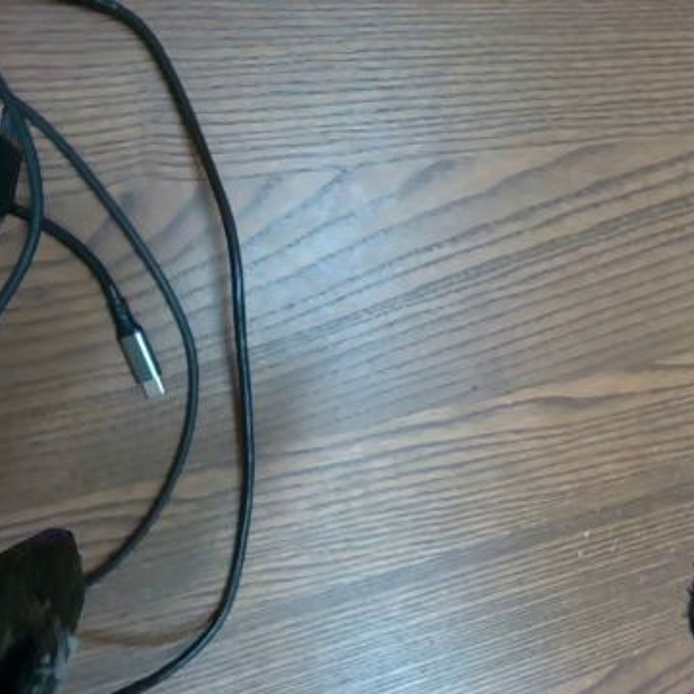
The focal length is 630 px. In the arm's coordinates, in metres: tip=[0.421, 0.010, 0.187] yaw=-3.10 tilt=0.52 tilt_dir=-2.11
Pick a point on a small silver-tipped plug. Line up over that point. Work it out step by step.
Small silver-tipped plug: at (139, 363)
Spot straight below the gripper: (262, 408)
Gap right in the image ≈ -0.051 m
Gap up in the image ≈ 0.021 m
Image right, in the arm's axes = (cos(yaw), sin(yaw)) = (cos(-3.10), sin(-3.10)) = (-0.999, -0.042)
Image up, in the arm's axes = (-sin(yaw), cos(yaw)) = (0.042, -0.999)
Move = gap right × image right + gap up × image up = -0.051 × (-0.999, -0.042) + 0.021 × (0.042, -0.999) = (0.052, -0.019) m
New position = tip + move = (0.421, 0.010) + (0.052, -0.019) = (0.473, -0.009) m
Distance to move = √(0.052² + (-0.019)²) = 0.055 m
Already lined up (within 0.02 m)? 0.055 ≥ 0.02, so no
